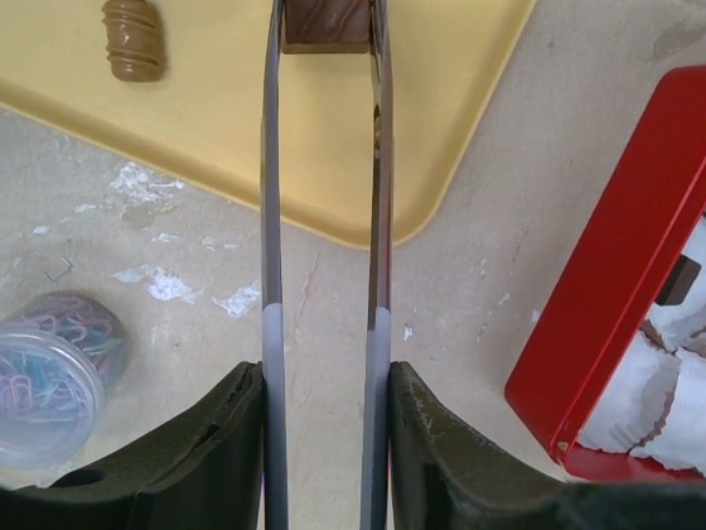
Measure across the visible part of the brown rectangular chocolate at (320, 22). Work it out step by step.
Real span ≈ 3.3 cm
Endpoints: (283, 22), (372, 22)
Apparent span = 372 − 283 = 89 px
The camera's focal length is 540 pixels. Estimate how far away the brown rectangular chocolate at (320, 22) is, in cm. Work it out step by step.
Depth = focal length × real span / apparent span = 540 × 3.3 / 89 = 20.0 cm
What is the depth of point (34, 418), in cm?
21.6
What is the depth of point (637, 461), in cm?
30.9
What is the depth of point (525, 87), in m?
0.26
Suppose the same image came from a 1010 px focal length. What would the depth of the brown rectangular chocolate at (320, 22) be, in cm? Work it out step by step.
Depth = focal length × real span / apparent span = 1010 × 3.3 / 89 = 37.4 cm
